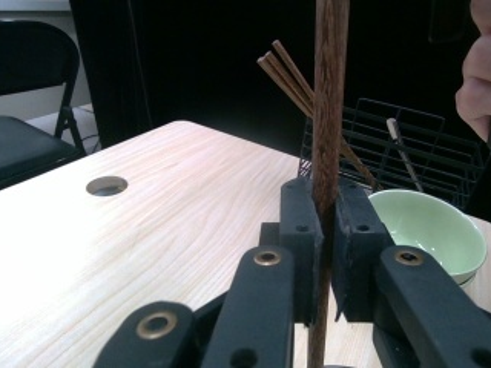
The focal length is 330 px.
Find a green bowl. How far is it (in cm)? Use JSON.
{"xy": [425, 224], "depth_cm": 36.6}
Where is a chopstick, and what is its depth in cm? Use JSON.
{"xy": [287, 77], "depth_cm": 35.4}
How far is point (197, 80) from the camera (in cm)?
135.4
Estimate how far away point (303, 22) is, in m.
1.070
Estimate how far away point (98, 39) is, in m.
1.235
